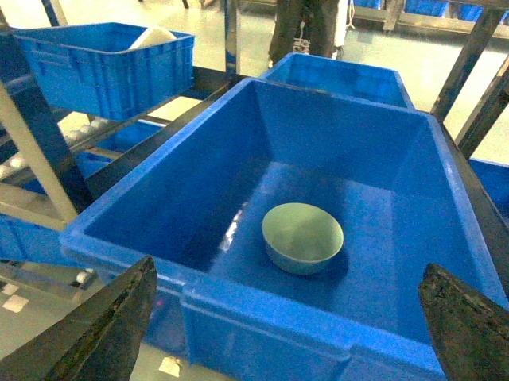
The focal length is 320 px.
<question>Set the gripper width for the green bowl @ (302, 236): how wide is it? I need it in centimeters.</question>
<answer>12.0 cm</answer>
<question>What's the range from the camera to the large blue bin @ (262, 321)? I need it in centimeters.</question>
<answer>About 20.4 cm from the camera.</answer>
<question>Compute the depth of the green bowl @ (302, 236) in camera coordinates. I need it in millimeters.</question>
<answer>Around 525 mm.</answer>
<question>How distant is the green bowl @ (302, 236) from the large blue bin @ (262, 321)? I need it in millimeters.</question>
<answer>Looks like 328 mm.</answer>
